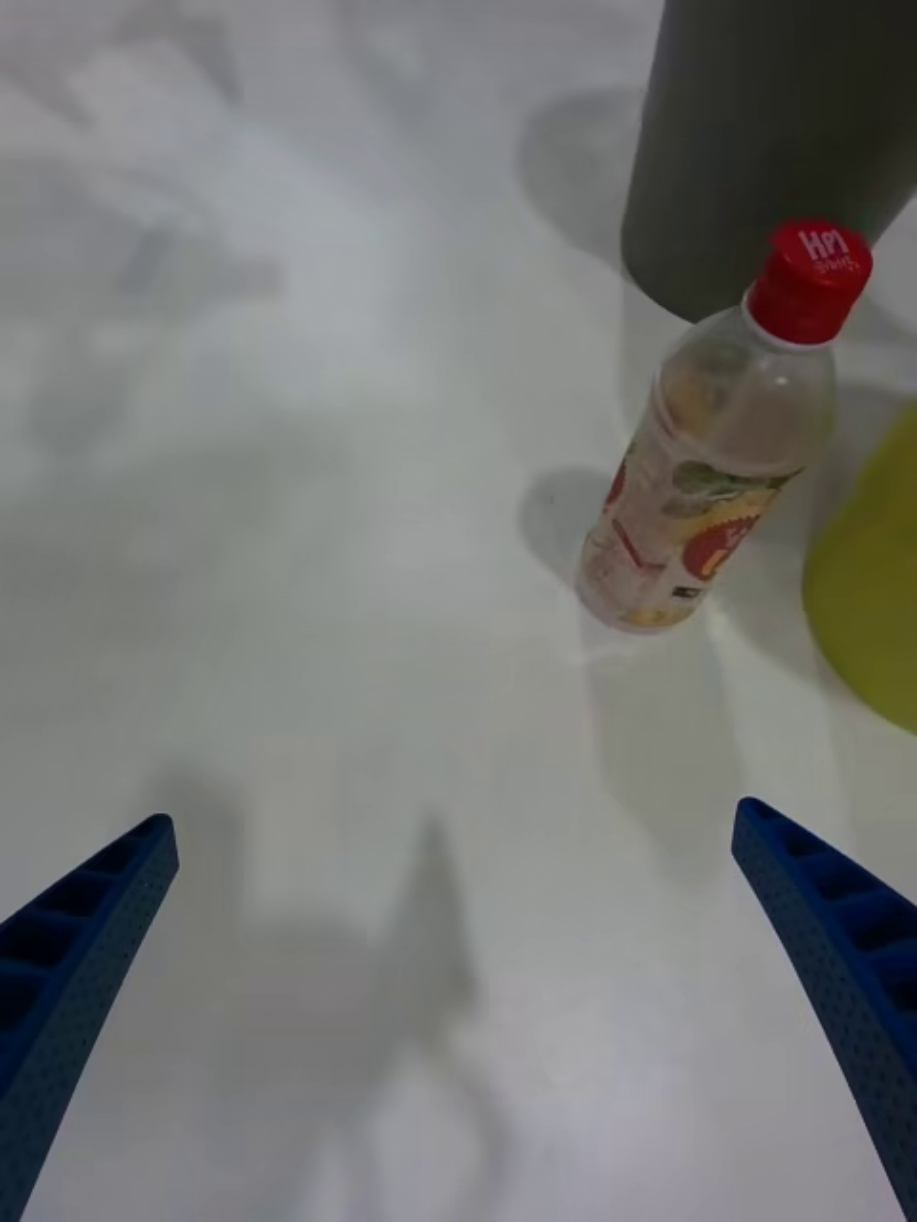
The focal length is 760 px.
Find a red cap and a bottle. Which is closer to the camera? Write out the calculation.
Red cap: pixel (807, 281), depth ≈ 22.0 cm
Bottle: pixel (721, 426), depth ≈ 26.1 cm
Compare the depths: 22.0 < 26.1
Answer: red cap
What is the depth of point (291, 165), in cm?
53.5
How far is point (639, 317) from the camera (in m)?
0.500
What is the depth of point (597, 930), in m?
0.330
